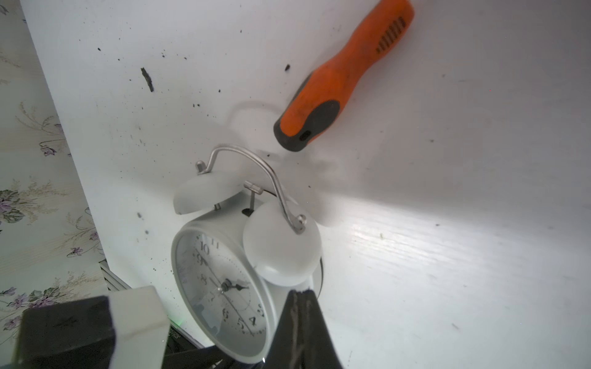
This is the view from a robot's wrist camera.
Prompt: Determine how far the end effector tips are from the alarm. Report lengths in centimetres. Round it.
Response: Approximately 4 cm.

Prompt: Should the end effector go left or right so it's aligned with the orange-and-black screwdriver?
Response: Right.

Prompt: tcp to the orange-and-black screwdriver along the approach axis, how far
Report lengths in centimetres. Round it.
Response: Approximately 5 cm.

